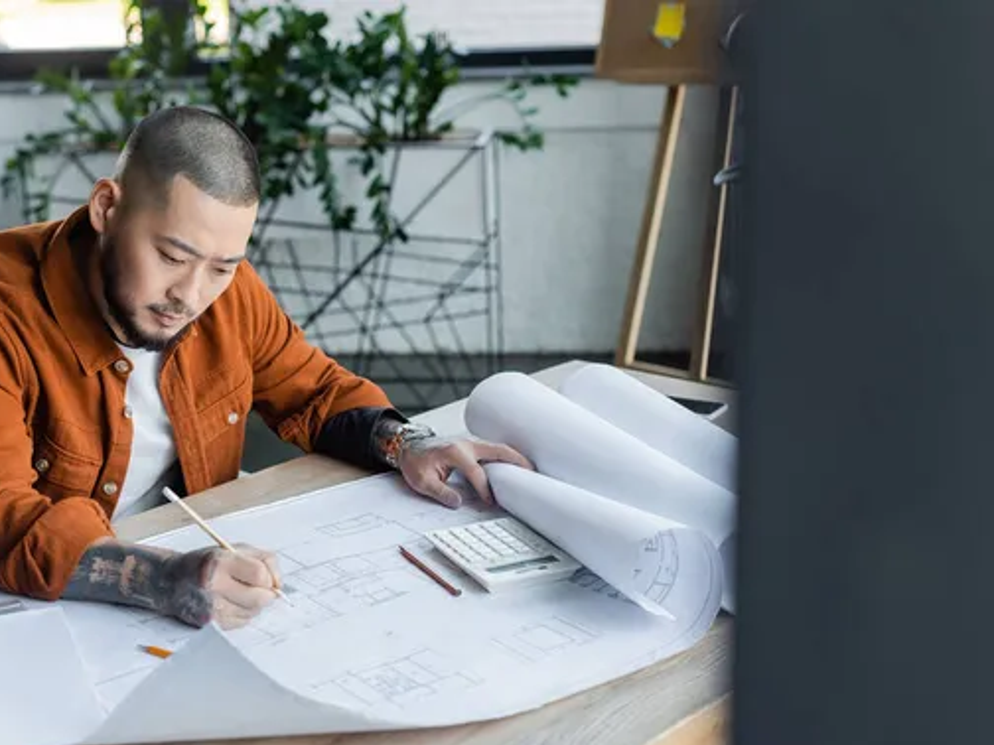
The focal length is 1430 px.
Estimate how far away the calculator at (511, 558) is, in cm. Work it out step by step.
Opposite edges: (425, 536), (579, 568)
Actual size across the line of sight ≈ 14.2 cm
Apparent size = √((579 − 425)² + (568 − 536)²) = 157 px
Distance = focal length × actual size ÷ apparent size = 1430 × 14.2 ÷ 157 = 129.3 cm
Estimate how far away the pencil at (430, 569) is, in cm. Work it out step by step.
Opposite edges: (398, 546), (460, 595)
Actual size across the line of sight ≈ 7.0 cm
Apparent size = √((460 − 398)² + (595 − 546)²) = 79 px
Distance = focal length × actual size ÷ apparent size = 1430 × 7.0 ÷ 79 = 126.7 cm
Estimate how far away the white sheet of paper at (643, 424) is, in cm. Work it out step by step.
Opposite edges: (568, 375), (736, 474)
Actual size across the line of sight ≈ 21.0 cm
Apparent size = √((736 − 568)² + (474 − 375)²) = 195 px
Distance = focal length × actual size ÷ apparent size = 1430 × 21.0 ÷ 195 = 154.0 cm
